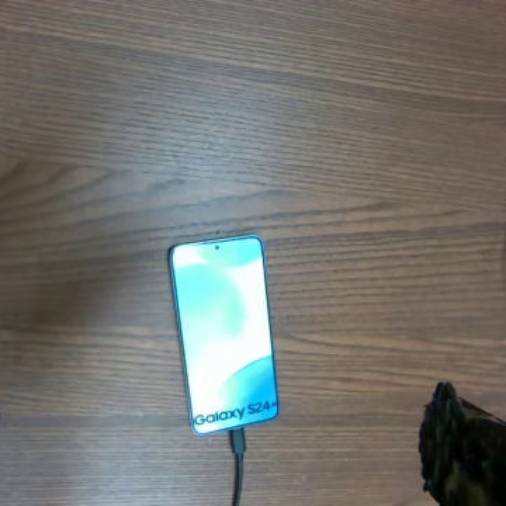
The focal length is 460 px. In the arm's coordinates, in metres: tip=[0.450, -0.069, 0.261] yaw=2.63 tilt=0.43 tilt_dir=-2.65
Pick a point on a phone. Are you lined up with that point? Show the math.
Phone: at (217, 266)
Spot straight below the gripper: (127, 265)
Gap right in the image ≈ 0.069 m
Gap up in the image ≈ -0.002 m
Image right, in the arm's axes = (cos(yaw), sin(yaw)) = (cos(2.63), sin(2.63)) = (-0.872, 0.490)
Image up, in the arm's axes = (-sin(yaw), cos(yaw)) = (-0.490, -0.872)
Move = gap right × image right + gap up × image up = 0.069 × (-0.872, 0.490) + (-0.002) × (-0.490, -0.872) = (-0.059, 0.036) m
Target = tip + move = (0.450, -0.069) + (-0.059, 0.036) = (0.391, -0.033) m
Length of the move = √((-0.059)² + 0.036²) = 0.069 m
Lined up (within 0.02 m)? 0.069 ≥ 0.02, so no
